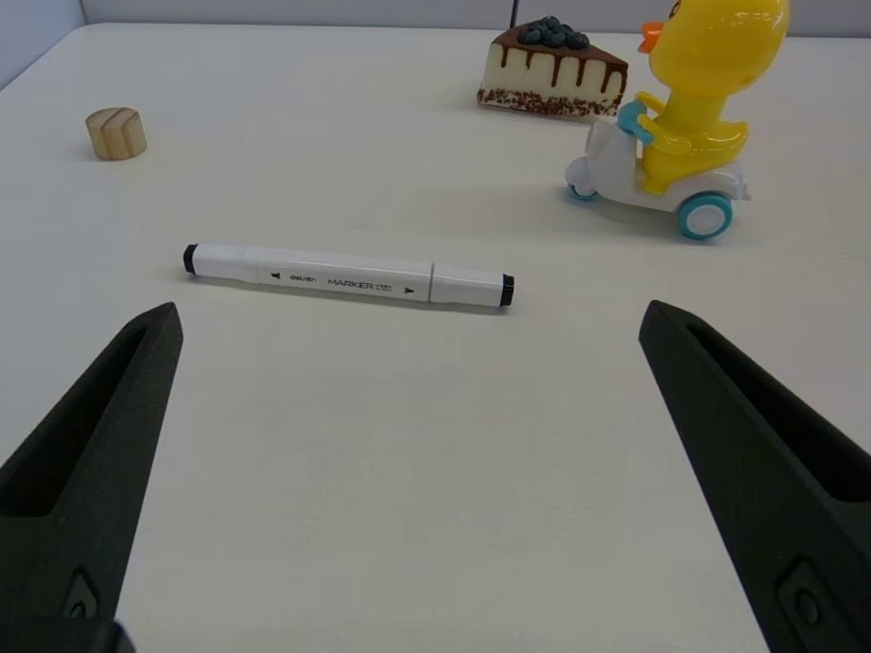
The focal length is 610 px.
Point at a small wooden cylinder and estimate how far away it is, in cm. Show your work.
Location: (117, 133)
Opposite edges: (90, 140), (143, 126)
Apparent size = √((143 - 90)² + (140 - 126)²) = 55 px
Real size ≈ 3.3 cm
Depth = focal length × real size / apparent size = 610 × 3.3 / 55 = 36.6 cm
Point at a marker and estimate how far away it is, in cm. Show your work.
Location: (345, 275)
Opposite edges: (182, 258), (513, 293)
Apparent size = √((513 - 182)² + (293 - 258)²) = 333 px
Real size ≈ 15.5 cm
Depth = focal length × real size / apparent size = 610 × 15.5 / 333 = 28.4 cm
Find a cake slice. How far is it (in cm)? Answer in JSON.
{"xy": [552, 68], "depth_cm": 40.4}
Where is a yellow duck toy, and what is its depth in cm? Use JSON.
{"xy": [681, 133], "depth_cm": 29.4}
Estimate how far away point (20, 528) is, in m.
0.070
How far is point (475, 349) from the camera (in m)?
0.258
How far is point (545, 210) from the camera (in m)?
0.342
